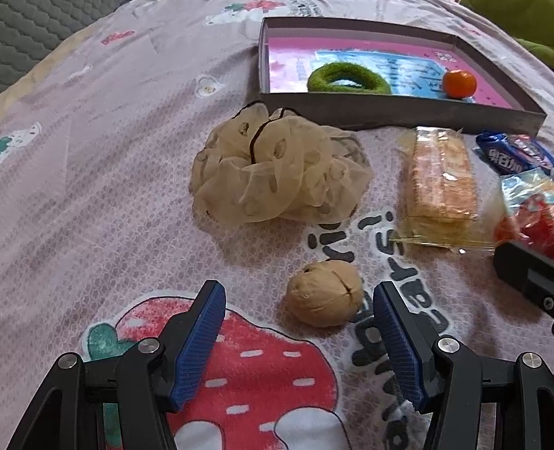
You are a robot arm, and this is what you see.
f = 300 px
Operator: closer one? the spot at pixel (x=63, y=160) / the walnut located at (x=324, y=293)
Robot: The walnut located at (x=324, y=293), I think.
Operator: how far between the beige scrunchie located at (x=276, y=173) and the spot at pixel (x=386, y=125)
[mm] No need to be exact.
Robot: Estimated: 138 mm.
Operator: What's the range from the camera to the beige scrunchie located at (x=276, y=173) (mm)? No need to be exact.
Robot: 134 mm from the camera.
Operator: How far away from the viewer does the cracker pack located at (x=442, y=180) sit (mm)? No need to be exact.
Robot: About 147 mm.
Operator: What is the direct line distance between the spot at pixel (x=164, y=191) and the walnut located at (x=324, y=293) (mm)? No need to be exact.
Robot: Straight line: 115 mm.
